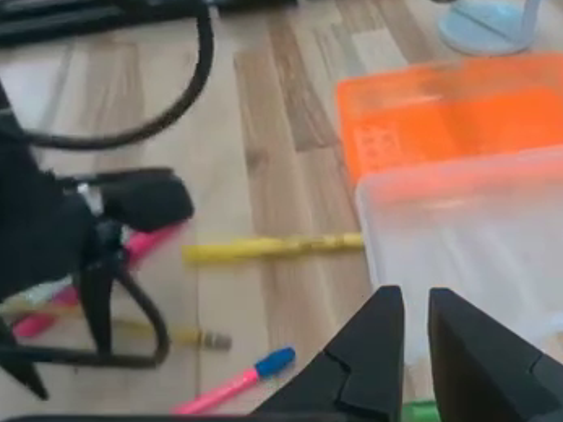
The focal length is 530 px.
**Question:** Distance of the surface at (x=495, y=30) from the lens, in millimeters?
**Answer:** 527

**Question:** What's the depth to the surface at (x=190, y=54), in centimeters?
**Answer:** 60.2

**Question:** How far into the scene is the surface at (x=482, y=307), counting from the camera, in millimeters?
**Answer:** 323

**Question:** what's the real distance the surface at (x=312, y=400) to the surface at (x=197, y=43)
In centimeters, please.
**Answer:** 60.3

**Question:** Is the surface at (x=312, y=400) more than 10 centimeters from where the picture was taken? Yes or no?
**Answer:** no

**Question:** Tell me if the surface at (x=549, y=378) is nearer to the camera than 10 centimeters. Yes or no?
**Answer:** yes

